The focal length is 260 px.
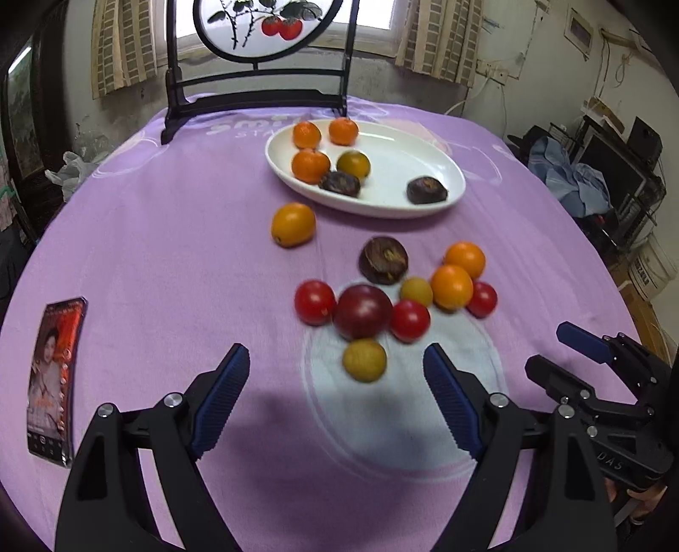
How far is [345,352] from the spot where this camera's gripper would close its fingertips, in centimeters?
3.0

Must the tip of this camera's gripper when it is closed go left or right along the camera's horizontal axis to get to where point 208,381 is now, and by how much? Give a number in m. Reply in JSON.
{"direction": "left", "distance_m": 0.046}

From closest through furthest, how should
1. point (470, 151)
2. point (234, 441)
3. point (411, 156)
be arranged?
point (234, 441) < point (411, 156) < point (470, 151)

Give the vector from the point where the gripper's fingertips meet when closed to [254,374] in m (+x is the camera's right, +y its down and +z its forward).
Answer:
(-0.053, 0.027, 0.027)

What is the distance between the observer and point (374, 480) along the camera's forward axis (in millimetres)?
122

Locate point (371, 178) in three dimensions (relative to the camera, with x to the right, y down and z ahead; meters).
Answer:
(0.045, -0.128, 0.309)

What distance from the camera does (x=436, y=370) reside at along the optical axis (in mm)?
99

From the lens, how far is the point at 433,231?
0.267 meters

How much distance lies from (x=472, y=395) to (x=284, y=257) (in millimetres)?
182

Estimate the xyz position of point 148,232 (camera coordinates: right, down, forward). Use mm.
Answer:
(-196, -50, 220)

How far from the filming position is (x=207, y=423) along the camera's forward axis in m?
0.067

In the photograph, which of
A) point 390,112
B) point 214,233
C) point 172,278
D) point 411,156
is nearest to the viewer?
point 172,278

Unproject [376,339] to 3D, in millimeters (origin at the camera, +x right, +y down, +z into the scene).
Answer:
(29, 42, 184)

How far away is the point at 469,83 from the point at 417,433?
1.168m

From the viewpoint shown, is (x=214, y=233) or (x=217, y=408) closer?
(x=217, y=408)

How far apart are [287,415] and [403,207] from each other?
19.3 cm

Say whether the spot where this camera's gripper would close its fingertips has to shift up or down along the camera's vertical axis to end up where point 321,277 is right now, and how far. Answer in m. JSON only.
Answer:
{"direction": "up", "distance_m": 0.037}

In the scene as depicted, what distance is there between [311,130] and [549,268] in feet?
1.216

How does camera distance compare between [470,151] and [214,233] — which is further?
[470,151]

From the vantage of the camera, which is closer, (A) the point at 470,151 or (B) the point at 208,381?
(B) the point at 208,381

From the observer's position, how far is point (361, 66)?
812 millimetres

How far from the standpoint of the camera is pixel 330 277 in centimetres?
21.3

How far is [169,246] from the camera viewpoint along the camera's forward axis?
0.214m

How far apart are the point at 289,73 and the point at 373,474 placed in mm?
568

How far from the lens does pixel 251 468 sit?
12.0 cm

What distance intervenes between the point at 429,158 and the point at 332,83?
84.4 cm

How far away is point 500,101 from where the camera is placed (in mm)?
880
